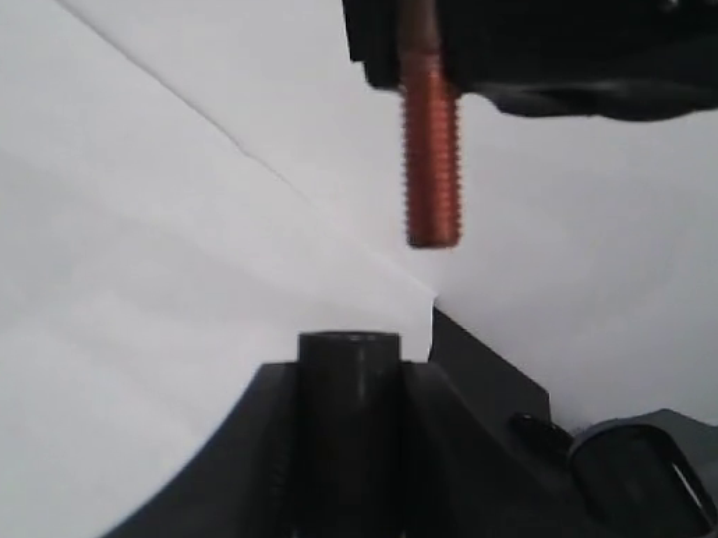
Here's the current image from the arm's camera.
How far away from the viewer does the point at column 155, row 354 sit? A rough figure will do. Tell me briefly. About 17 inches from the camera.
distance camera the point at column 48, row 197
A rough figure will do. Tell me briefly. Its depth is about 19 inches.
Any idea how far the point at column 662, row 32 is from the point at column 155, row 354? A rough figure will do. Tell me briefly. Close to 15 inches.
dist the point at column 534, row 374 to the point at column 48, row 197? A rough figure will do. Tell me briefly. The distance is about 20 inches.
